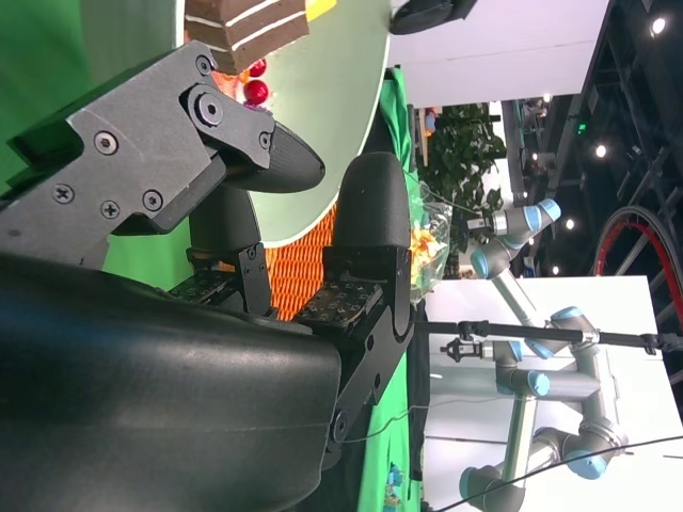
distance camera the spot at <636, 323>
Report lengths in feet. ~5.4 ft
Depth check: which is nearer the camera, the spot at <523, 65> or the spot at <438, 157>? the spot at <523, 65>
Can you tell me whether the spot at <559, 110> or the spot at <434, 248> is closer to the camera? the spot at <434, 248>
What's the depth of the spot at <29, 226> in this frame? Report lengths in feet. ~0.2 ft
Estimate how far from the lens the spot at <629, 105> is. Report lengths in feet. ~14.4 ft
